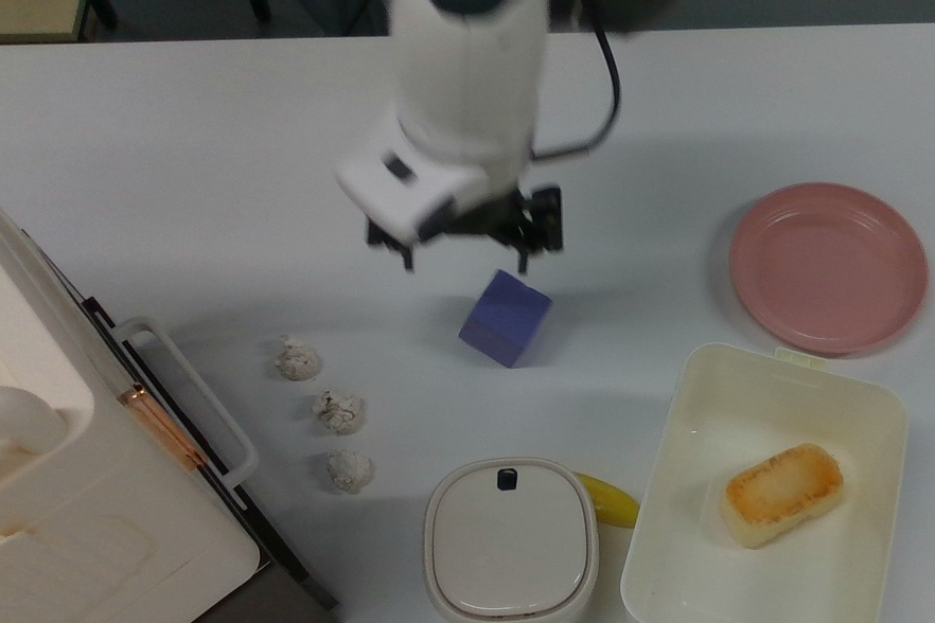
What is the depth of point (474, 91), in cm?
51.3
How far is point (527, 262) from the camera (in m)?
0.786
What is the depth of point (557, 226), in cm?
71.9
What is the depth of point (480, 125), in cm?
54.9
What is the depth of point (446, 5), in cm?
46.9
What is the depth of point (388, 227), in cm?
58.8
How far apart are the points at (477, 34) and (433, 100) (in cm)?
6.0
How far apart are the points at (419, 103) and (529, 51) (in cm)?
7.2
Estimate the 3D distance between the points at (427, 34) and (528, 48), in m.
0.055
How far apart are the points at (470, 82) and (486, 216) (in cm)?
16.1
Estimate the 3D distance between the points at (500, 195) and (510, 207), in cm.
3.1
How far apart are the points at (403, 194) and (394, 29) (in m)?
0.110
